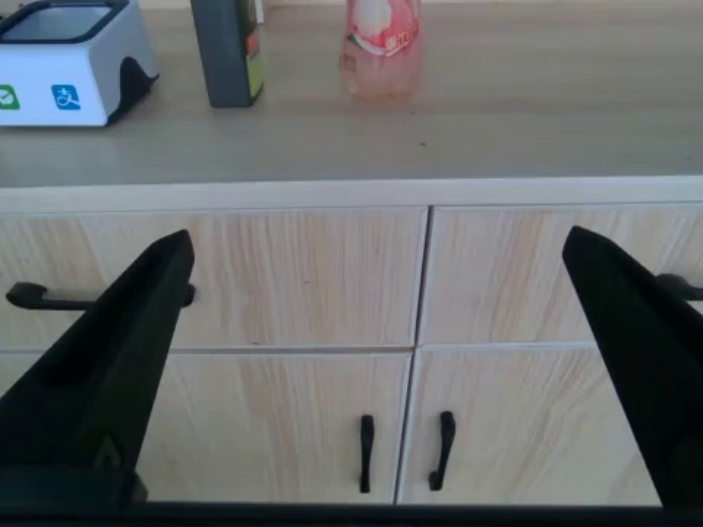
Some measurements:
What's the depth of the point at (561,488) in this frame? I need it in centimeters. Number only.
60.3
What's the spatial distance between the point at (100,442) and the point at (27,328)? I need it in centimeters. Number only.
37.0
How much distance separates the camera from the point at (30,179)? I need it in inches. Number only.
11.7
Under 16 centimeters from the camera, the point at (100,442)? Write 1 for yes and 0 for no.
1
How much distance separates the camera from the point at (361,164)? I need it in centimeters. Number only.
30.9
